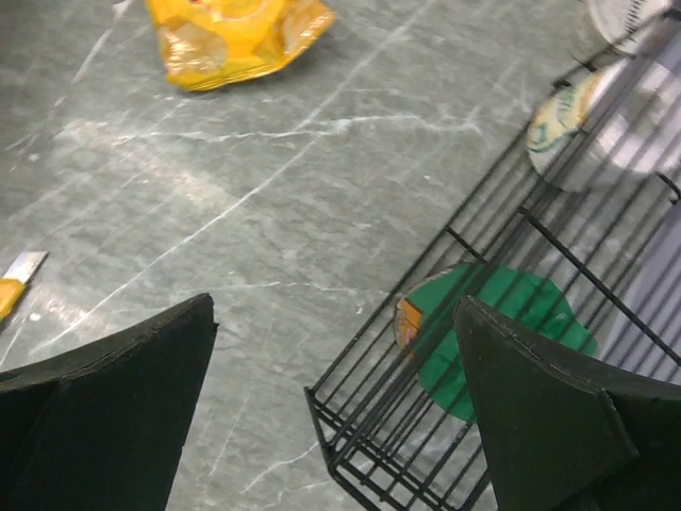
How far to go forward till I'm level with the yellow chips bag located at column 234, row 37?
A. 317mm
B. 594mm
A
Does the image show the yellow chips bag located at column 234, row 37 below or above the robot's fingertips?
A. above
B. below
A
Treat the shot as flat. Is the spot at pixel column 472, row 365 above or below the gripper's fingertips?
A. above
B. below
B
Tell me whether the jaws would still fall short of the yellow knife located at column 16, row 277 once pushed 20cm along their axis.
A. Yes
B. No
B
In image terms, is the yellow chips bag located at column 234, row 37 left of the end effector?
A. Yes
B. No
A
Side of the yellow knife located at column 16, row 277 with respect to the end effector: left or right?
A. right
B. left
B
